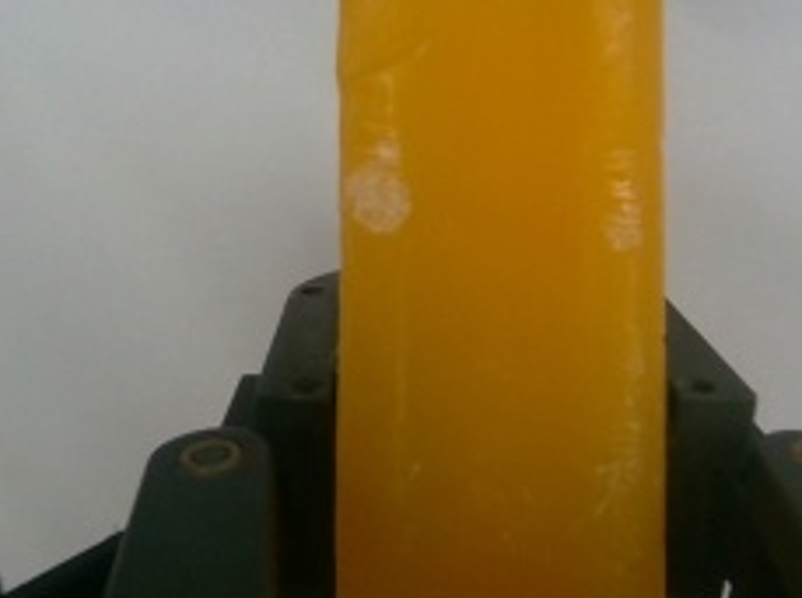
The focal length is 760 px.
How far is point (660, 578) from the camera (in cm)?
7.2
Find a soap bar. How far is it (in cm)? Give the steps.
Pixel: (502, 110)
Endpoints: (341, 290), (660, 290)
Size in the image = 660 - 341 = 319 px
Actual size ≈ 3.0 cm
Depth = focal length * actual size / size in the image = 760 * 3.0 / 319 = 7.1 cm
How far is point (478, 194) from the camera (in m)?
0.071
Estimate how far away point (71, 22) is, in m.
0.211
